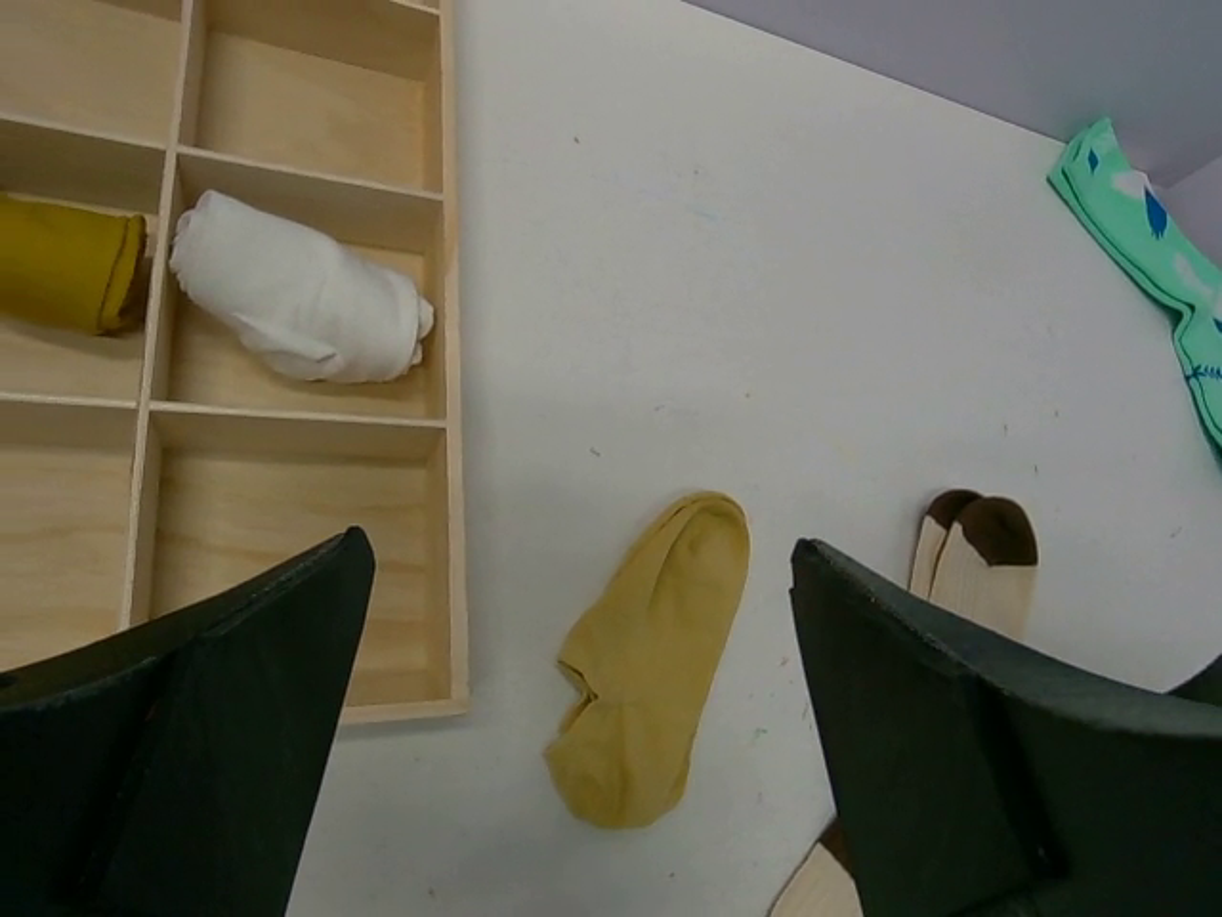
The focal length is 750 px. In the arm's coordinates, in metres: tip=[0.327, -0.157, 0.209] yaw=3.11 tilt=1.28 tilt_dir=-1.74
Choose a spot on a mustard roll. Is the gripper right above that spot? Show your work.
Mustard roll: at (65, 262)
Where the gripper would land: (400, 655)
Gap right in the image ≈ -0.144 m
Gap up in the image ≈ 0.131 m
Image right, in the arm's axes = (cos(yaw), sin(yaw)) = (cos(3.11), sin(3.11)) = (-1.000, 0.032)
Image up, in the arm's axes = (-sin(yaw), cos(yaw)) = (-0.032, -1.000)
Move = gap right · image right + gap up · image up = -0.144 · (-1.000, 0.032) + 0.131 · (-0.032, -1.000) = (0.140, -0.136) m
Goal = tip + move = (0.327, -0.157) + (0.140, -0.136) = (0.467, -0.293) m
Length of the move = √(0.140² + (-0.136)²) = 0.195 m
Lined up (within 0.02 m)? 0.195 ≥ 0.02, so no
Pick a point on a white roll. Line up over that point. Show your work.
White roll: at (302, 297)
Where the gripper would land: (400, 655)
Gap right in the image ≈ -0.062 m
Gap up in the image ≈ 0.129 m
Image right, in the arm's axes = (cos(yaw), sin(yaw)) = (cos(3.11), sin(3.11)) = (-1.000, 0.032)
Image up, in the arm's axes = (-sin(yaw), cos(yaw)) = (-0.032, -1.000)
Move = gap right · image right + gap up · image up = -0.062 · (-1.000, 0.032) + 0.129 · (-0.032, -1.000) = (0.058, -0.131) m
Goal = tip + move = (0.327, -0.157) + (0.058, -0.131) = (0.385, -0.288) m
Length of the move = √(0.058² + (-0.131)²) = 0.143 m
Lined up before the move (within 0.02 m)? 0.143 ≥ 0.02, so no
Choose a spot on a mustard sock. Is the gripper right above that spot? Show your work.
Mustard sock: at (650, 658)
Where the gripper would land: (400, 655)
Gap right in the image ≈ 0.112 m
Gap up in the image ≈ 0.005 m
Image right, in the arm's axes = (cos(yaw), sin(yaw)) = (cos(3.11), sin(3.11)) = (-1.000, 0.032)
Image up, in the arm's axes = (-sin(yaw), cos(yaw)) = (-0.032, -1.000)
Move = gap right · image right + gap up · image up = 0.112 · (-1.000, 0.032) + 0.005 · (-0.032, -1.000) = (-0.112, -0.001) m
Goal = tip + move = (0.327, -0.157) + (-0.112, -0.001) = (0.215, -0.158) m
Length of the move = √((-0.112)² + (-0.001)²) = 0.112 m
Lined up (within 0.02 m)? 0.112 ≥ 0.02, so no
